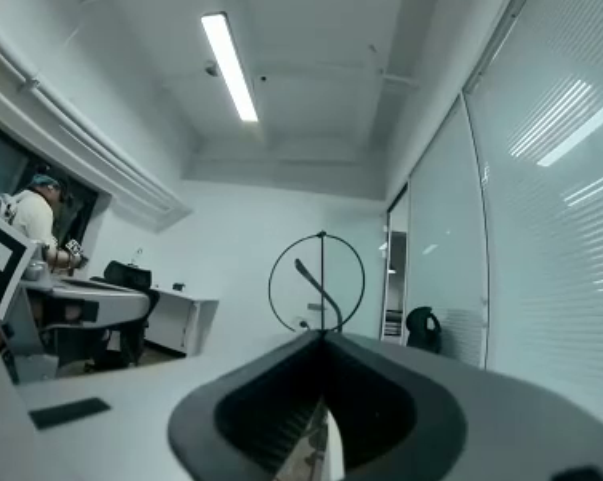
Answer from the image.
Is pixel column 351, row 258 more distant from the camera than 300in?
No
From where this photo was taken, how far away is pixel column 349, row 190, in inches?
132.1in
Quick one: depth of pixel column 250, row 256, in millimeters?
3255mm
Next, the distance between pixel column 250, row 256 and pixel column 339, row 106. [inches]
93.1in
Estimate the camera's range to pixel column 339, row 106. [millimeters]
2910mm
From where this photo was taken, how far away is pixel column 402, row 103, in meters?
2.600m
